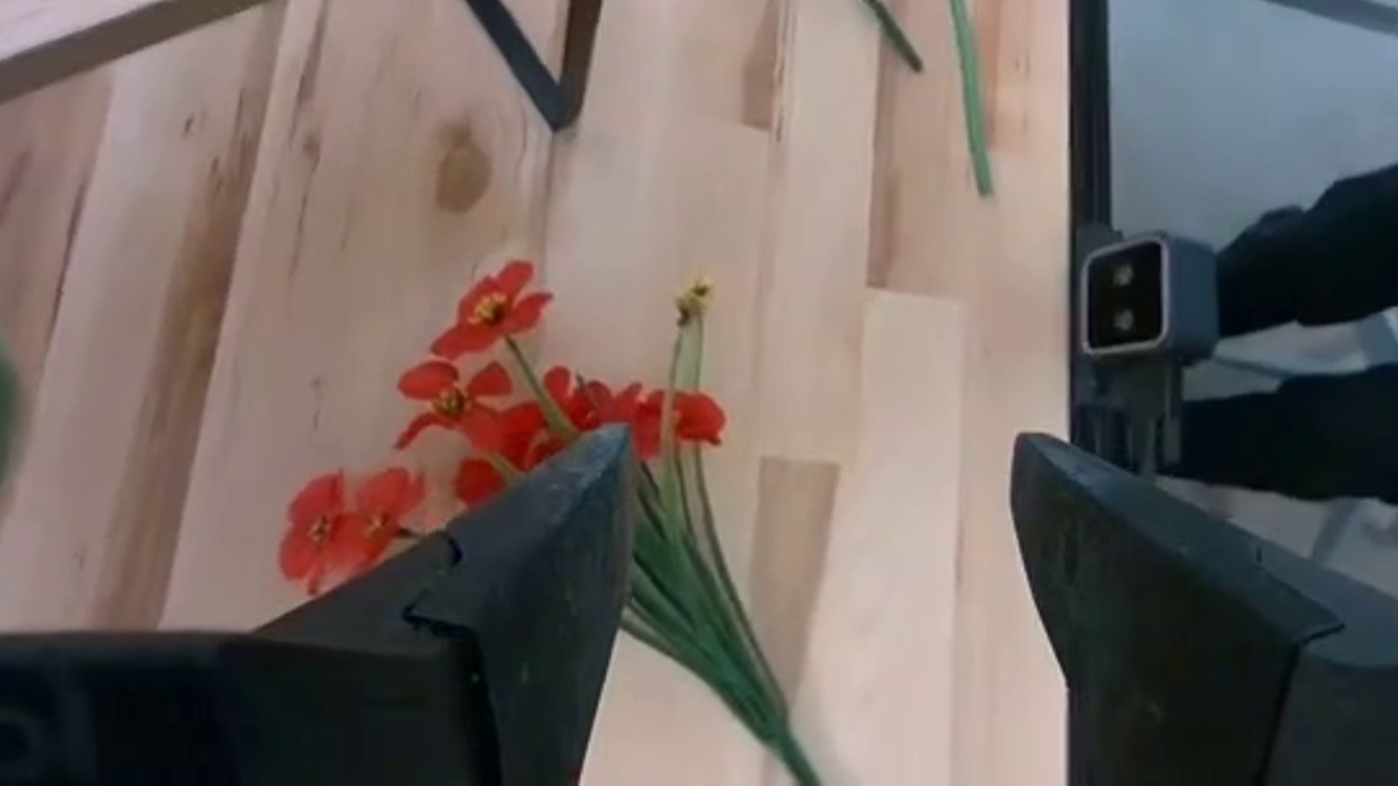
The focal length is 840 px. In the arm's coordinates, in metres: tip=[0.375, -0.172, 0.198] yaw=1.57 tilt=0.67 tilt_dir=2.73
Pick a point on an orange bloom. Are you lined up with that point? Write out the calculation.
Orange bloom: pixel (390, 493)
Spot straight below the gripper: (620, 521)
Offset right in the picture: about -0.072 m
Offset up in the picture: about 0.006 m
Picture right, in the arm's axes = (cos(yaw), sin(yaw)) = (cos(1.57), sin(1.57)) = (0.001, 1.000)
Picture up, in the arm's axes = (-sin(yaw), cos(yaw)) = (-1.000, 0.001)
Move = offset right * picture right + offset up * picture up = -0.072 * (0.001, 1.000) + 0.006 * (-1.000, 0.001) = (-0.006, -0.072) m
Target = tip + move = (0.375, -0.172) + (-0.006, -0.072) = (0.369, -0.244) m
Distance to move = sqrt((-0.006)^2 + (-0.072)^2) = 0.072 m
Lined up (within 0.02 m)? 0.072 >= 0.02, so no
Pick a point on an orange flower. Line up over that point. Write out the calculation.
Orange flower: pixel (501, 310)
Spot straight below the gripper: (620, 521)
Offset right in the picture: about -0.045 m
Offset up in the picture: about 0.056 m
Picture right, in the arm's axes = (cos(yaw), sin(yaw)) = (cos(1.57), sin(1.57)) = (0.001, 1.000)
Picture up, in the arm's axes = (-sin(yaw), cos(yaw)) = (-1.000, 0.001)
Move = offset right * picture right + offset up * picture up = -0.045 * (0.001, 1.000) + 0.056 * (-1.000, 0.001) = (-0.056, -0.045) m
Target = tip + move = (0.375, -0.172) + (-0.056, -0.045) = (0.319, -0.217) m
Distance to move = sqrt((-0.056)^2 + (-0.045)^2) = 0.072 m
Already lined up (within 0.02 m)? 0.072 >= 0.02, so no
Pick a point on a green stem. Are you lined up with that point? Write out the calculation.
Green stem: pixel (971, 99)
Spot straight below the gripper: (620, 521)
Offset right in the picture: about 0.141 m
Offset up in the picture: about 0.180 m
Picture right, in the arm's axes = (cos(yaw), sin(yaw)) = (cos(1.57), sin(1.57)) = (0.001, 1.000)
Picture up, in the arm's axes = (-sin(yaw), cos(yaw)) = (-1.000, 0.001)
Move = offset right * picture right + offset up * picture up = 0.141 * (0.001, 1.000) + 0.180 * (-1.000, 0.001) = (-0.180, 0.141) m
Target = tip + move = (0.375, -0.172) + (-0.180, 0.141) = (0.195, -0.031) m
Distance to move = sqrt((-0.180)^2 + 0.141^2) = 0.229 m
Lined up (within 0.02 m)? 0.229 >= 0.02, so no
